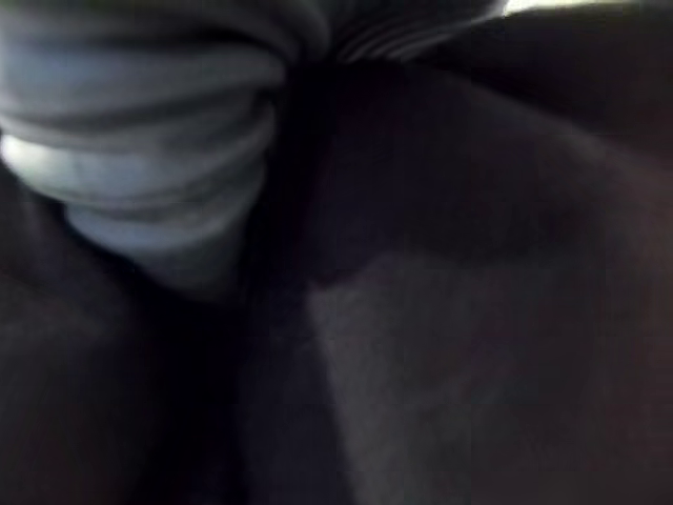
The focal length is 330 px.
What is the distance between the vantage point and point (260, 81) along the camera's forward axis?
0.063 metres

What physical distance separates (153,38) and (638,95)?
10.4 centimetres

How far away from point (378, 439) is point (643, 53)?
98mm

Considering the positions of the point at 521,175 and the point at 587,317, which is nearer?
the point at 587,317

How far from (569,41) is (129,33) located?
0.101 m

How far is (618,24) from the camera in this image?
8.0 cm

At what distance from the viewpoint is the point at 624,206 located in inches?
2.73

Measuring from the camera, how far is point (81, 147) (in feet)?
0.204

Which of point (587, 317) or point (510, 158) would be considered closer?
point (587, 317)

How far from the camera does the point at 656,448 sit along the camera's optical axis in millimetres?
40

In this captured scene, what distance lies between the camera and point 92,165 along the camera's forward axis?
0.209ft

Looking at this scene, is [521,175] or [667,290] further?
[521,175]

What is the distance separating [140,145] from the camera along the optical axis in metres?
0.062

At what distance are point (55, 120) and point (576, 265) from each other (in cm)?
9.6

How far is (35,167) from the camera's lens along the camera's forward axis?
6.3 cm

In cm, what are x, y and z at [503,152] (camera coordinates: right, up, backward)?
(4.4, 2.8, -8.0)

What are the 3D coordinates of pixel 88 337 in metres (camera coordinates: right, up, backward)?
(-0.049, -0.014, -0.070)

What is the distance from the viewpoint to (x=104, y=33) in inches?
1.93

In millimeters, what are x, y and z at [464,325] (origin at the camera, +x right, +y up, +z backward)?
(24, -9, -55)

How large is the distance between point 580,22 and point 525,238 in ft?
0.200
